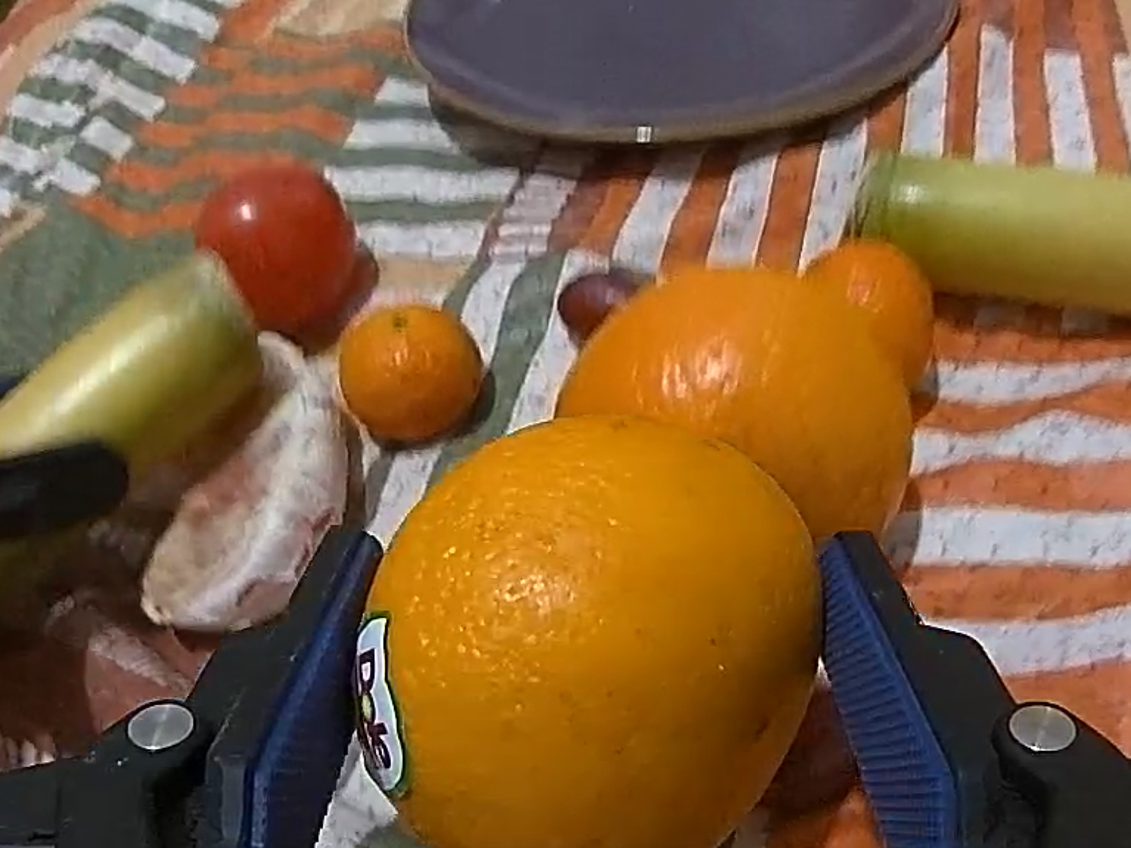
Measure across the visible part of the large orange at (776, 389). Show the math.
Real size ≈ 6.0 cm
Endpoints: (616, 312), (910, 455)
Size in the image = √((910 − 616)² + (455 − 312)²) = 327 px
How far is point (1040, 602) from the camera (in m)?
0.158
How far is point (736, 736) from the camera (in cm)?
9.2
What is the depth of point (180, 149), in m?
0.333
